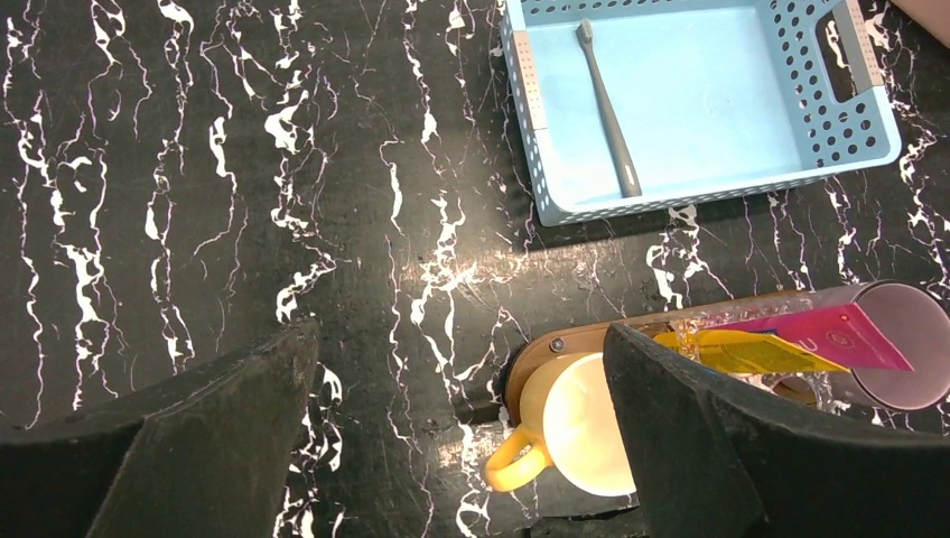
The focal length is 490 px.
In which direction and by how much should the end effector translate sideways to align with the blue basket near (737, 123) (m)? 0.262 m right
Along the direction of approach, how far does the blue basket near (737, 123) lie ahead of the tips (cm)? 32.2 cm
